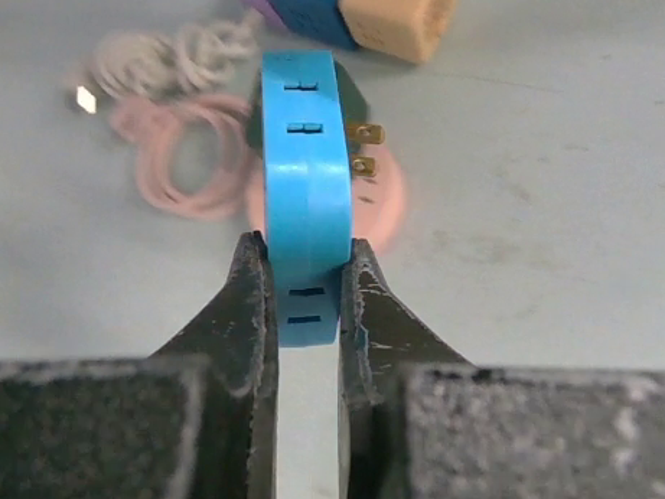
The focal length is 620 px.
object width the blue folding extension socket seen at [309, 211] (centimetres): 1.6
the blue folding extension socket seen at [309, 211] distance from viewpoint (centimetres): 11.7
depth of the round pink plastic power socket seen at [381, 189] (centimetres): 38.4
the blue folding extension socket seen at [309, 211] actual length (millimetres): 65
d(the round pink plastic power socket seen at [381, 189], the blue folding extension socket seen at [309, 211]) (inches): 10.6
